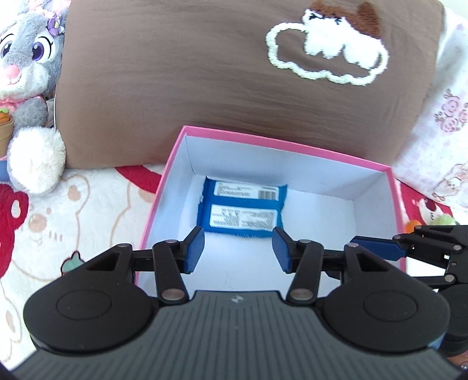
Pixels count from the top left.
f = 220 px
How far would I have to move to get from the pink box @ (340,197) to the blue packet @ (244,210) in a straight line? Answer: around 16.8 cm
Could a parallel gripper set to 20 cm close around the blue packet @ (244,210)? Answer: yes
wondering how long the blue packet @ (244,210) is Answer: around 11.4 cm
